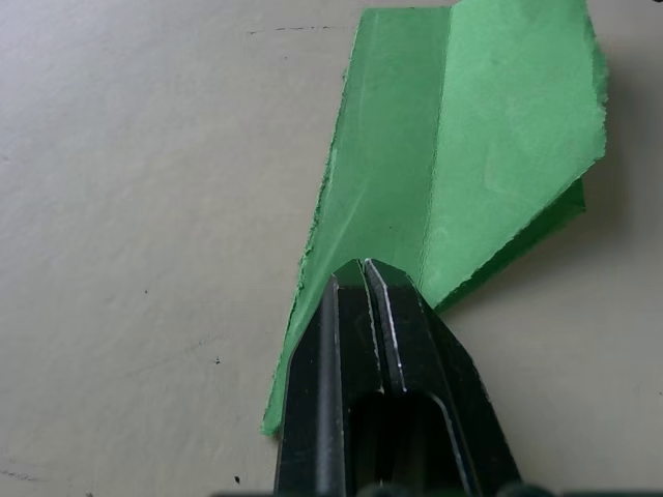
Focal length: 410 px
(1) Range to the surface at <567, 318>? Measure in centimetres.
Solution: 9.5 centimetres
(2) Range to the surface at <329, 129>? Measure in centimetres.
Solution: 13.1 centimetres
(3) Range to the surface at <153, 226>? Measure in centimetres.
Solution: 11.8 centimetres
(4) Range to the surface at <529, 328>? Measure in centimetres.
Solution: 9.4 centimetres
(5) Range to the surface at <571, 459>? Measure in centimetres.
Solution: 8.1 centimetres
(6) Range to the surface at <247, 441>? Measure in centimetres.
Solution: 8.9 centimetres
